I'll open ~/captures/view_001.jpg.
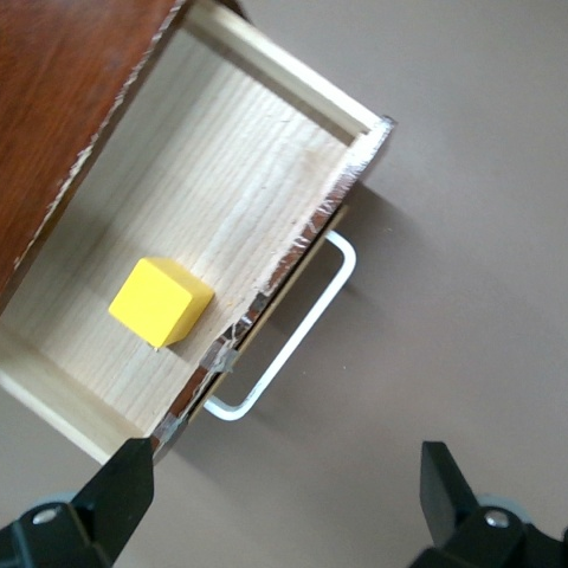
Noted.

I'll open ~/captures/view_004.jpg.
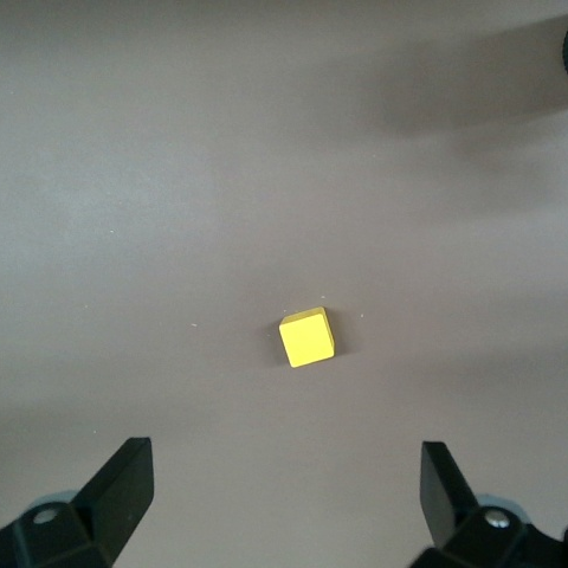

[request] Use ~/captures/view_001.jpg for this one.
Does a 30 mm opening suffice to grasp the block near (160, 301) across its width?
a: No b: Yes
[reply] a: No
